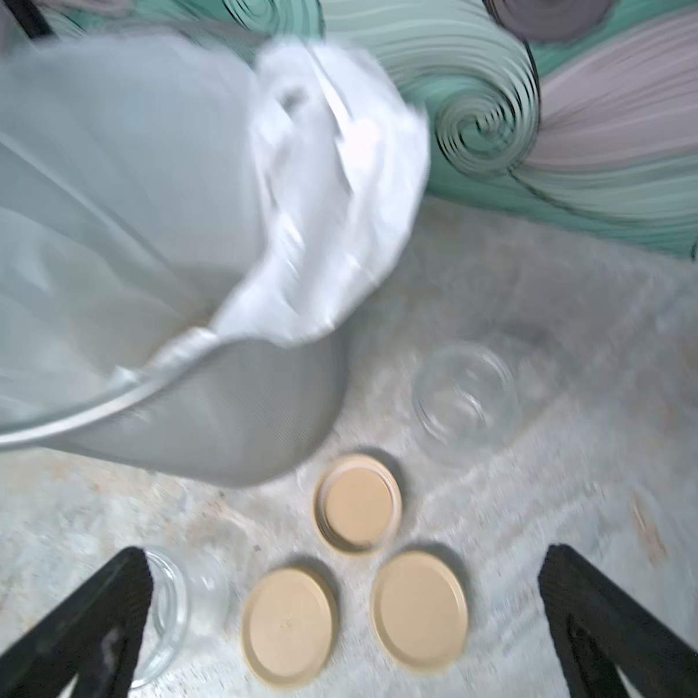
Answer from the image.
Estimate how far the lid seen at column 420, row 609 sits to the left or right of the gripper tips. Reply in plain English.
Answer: I need to move sideways to line up with the lid seen at column 420, row 609, and the move is 6.7 cm right.
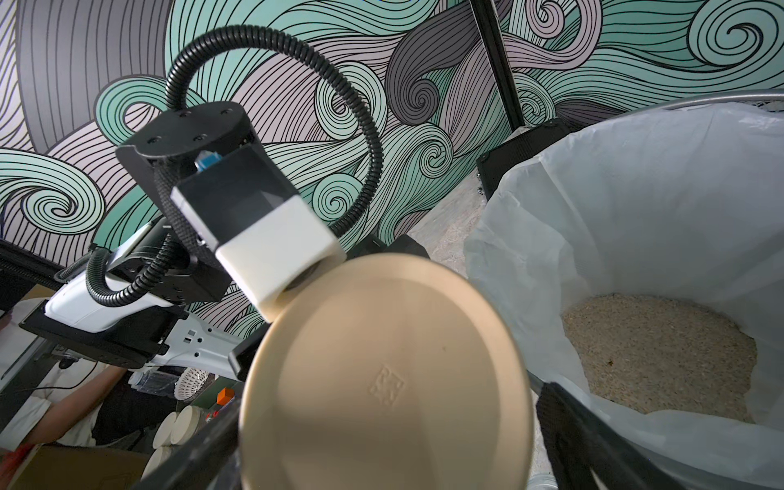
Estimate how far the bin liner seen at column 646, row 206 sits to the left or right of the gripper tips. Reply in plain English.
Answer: I need to move sideways to line up with the bin liner seen at column 646, row 206, and the move is 25.8 cm right.
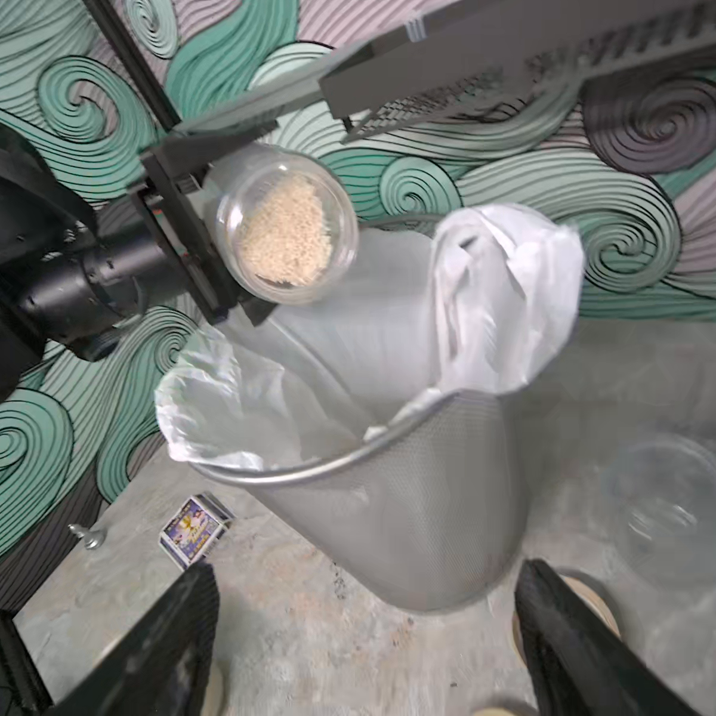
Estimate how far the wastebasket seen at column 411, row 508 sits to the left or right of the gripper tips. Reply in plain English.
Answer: I need to move sideways to line up with the wastebasket seen at column 411, row 508, and the move is 3.2 cm right.
